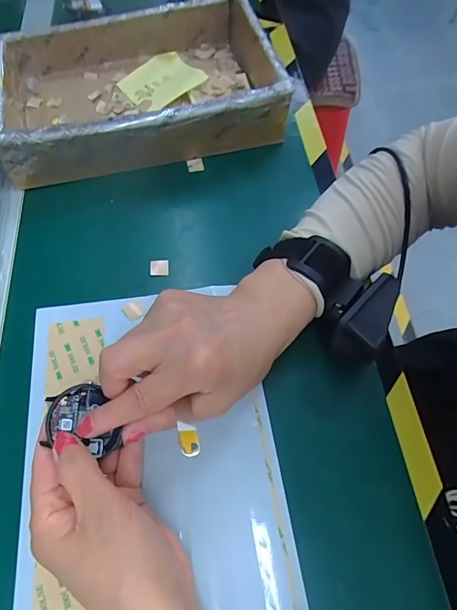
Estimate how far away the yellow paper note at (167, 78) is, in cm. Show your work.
Edge pixels: (135, 104), (195, 67)
Real size: about 7.6 cm
Size in pixels = sqrt((195 - 135)^2 + (104 - 67)^2) = 70 px
Focal length: about 390 px
Distance from the camera = focal length * real size / size in pixels = 390 * 7.6 / 70 = 42.3 cm
